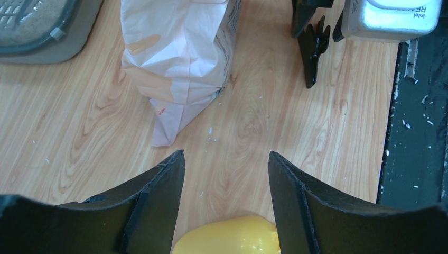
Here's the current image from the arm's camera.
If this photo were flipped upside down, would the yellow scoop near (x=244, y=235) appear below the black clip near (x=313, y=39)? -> no
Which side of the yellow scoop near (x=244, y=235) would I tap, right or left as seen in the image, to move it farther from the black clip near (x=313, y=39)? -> right
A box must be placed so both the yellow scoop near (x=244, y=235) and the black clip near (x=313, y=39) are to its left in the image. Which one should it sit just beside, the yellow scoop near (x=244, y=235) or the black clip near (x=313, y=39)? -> the black clip
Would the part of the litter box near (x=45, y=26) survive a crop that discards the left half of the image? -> no
